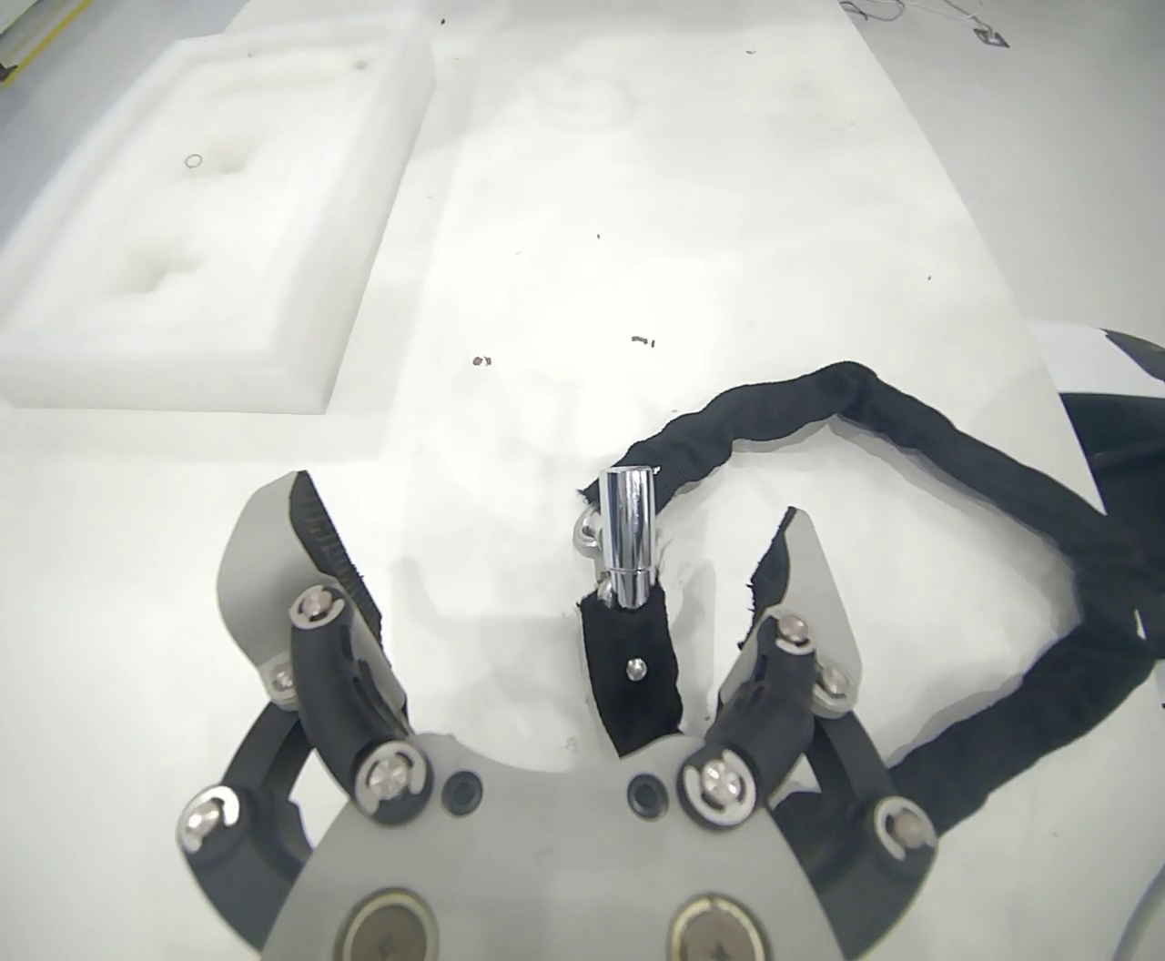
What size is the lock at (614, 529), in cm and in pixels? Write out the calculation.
Real span ≈ 4.5 cm
Edges: (614, 467), (616, 605)
Span in the image = √((616 - 614)² + (605 - 467)²) = 138 px
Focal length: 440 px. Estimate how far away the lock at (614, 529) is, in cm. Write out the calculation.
Depth = focal length · real span / span in the image = 440 · 4.5 / 138 = 14.3 cm
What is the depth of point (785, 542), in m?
0.11
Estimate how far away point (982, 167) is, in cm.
26.1
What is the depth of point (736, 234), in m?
0.24
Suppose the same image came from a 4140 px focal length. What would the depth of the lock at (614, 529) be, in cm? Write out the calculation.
Depth = focal length · real span / span in the image = 4140 · 4.5 / 138 = 135.0 cm
